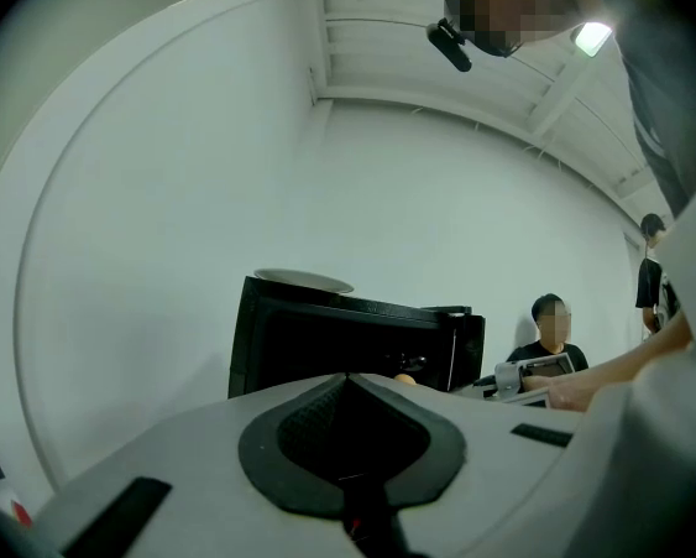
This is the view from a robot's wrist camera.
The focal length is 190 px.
Q: Can you see whether the point at (451, 149) or the point at (223, 316) is farther from the camera?
A: The point at (451, 149)
Q: What depth would a depth sensor at the camera report for the point at (506, 220)? No need to be exact.
A: 1.07 m
Q: What's the z-distance of the point at (505, 243) from the camera? No need to be exact.
A: 1.05 m
Q: How far is the point at (472, 188) from me, looking through this camera? No need to be exact.
A: 1.11 m
Q: distance from camera to the point at (216, 202)? No need to be exact.
A: 0.55 m
Q: what's the real distance the point at (451, 149) to the point at (233, 199)
No need to be exact.
A: 1.52 m
Q: Guess how far the point at (233, 199) is from the lens. No need to be exact.
A: 0.63 m
